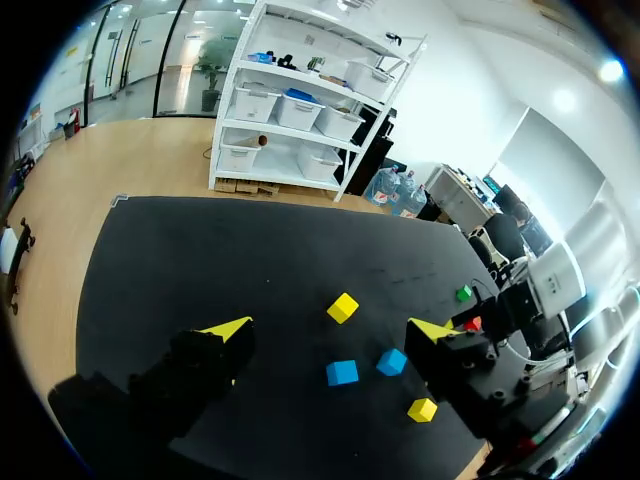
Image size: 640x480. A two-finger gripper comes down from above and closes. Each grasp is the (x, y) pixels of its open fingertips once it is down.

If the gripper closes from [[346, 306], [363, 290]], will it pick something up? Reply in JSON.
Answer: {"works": false, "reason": "finger_hits_object"}

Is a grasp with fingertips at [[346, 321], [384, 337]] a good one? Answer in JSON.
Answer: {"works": false, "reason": "finger_hits_object"}

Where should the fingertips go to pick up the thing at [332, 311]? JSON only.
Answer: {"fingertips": [[327, 299], [351, 322]]}

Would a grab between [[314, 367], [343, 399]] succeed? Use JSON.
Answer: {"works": false, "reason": "slips"}

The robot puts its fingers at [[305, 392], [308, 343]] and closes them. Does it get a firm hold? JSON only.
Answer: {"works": false, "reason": "misses"}

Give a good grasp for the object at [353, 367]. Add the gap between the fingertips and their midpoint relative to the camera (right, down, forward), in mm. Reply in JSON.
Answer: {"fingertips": [[334, 355], [344, 393]], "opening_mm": 56, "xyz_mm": [13, 173, 242]}

